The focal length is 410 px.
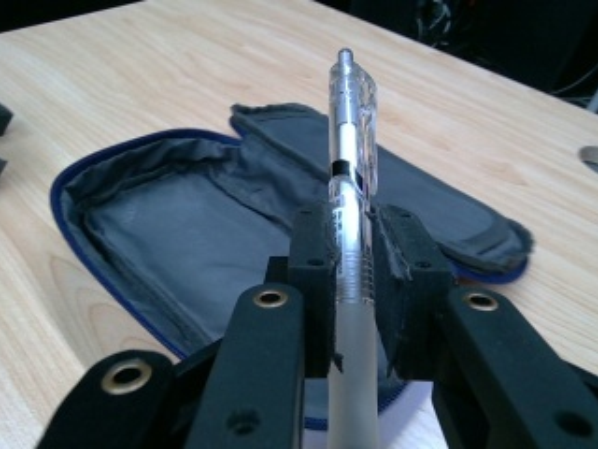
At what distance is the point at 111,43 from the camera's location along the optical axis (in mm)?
438

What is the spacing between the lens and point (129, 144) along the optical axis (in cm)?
25.0

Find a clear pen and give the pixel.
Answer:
[350, 188]

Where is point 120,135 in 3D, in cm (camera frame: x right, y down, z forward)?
(-14.1, -7.1, 32.9)

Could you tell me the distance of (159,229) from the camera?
250mm

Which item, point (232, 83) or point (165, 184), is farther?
point (232, 83)

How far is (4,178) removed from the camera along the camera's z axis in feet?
0.94

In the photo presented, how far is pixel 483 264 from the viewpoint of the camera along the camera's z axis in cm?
19.9

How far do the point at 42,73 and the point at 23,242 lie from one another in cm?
21.6

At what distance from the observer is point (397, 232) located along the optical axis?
0.287ft

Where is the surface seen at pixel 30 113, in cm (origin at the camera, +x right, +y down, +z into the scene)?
(-22.0, -9.2, 34.3)

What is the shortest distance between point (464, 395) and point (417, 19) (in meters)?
1.76

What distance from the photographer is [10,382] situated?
7.62 inches

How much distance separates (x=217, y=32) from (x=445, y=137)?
0.966ft

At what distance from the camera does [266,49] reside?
0.46 m

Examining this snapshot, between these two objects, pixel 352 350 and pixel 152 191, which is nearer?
pixel 352 350

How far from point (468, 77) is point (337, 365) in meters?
0.44
